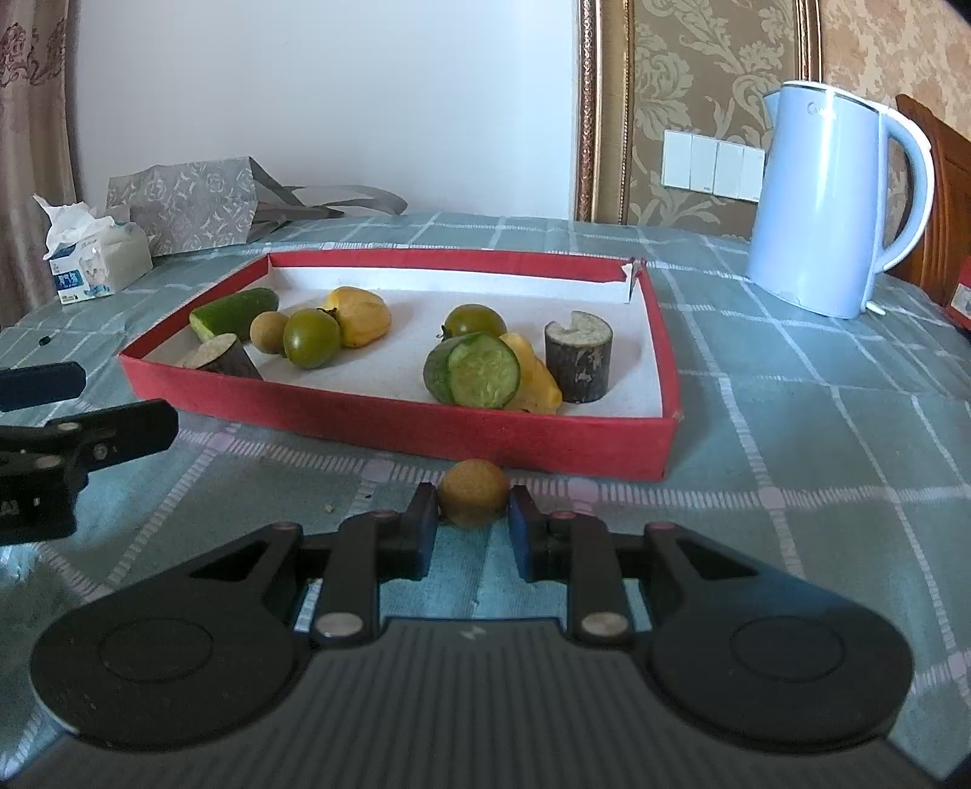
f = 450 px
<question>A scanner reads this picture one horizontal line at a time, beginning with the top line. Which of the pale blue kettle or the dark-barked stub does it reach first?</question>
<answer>the pale blue kettle</answer>
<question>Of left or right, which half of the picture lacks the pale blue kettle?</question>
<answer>left</answer>
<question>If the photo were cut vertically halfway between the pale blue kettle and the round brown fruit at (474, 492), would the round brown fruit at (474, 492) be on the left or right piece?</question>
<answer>left</answer>
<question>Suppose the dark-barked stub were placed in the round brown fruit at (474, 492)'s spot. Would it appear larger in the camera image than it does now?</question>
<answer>yes</answer>
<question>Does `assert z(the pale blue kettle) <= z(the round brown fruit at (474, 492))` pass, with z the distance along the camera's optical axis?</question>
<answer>no</answer>
